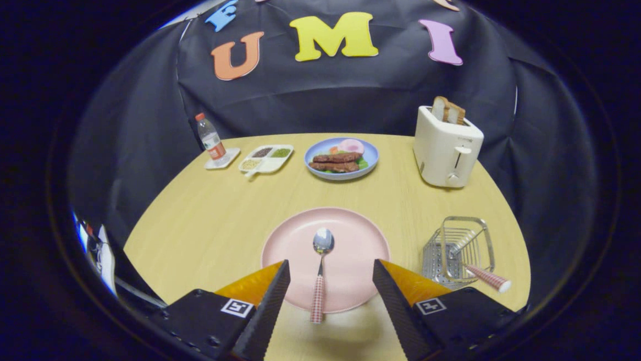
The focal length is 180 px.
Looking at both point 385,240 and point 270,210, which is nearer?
point 385,240

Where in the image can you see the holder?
[462, 247]

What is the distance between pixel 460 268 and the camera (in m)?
0.170

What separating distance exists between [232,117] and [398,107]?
2.592ft

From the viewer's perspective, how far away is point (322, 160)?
43.9 centimetres

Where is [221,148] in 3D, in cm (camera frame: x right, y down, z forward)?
(-33.8, -12.7, 52.3)

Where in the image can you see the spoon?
[320,271]

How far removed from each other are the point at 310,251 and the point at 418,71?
0.778 m

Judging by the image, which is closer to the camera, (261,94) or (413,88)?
(413,88)

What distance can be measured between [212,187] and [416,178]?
0.561m

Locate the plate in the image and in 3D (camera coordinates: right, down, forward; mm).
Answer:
(357, 244), at (58, 116, 260)

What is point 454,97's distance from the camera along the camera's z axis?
1.652 ft

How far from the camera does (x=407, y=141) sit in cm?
55.0

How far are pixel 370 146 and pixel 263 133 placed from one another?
0.561 meters

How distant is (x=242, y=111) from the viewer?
75.5cm

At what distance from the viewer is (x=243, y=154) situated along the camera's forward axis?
1.971ft

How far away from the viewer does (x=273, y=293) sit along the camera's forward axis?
0.086m

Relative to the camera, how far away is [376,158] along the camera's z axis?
1.431 feet

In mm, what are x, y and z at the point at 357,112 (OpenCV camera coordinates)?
(146, -325, 673)

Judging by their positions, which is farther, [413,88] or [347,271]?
[413,88]
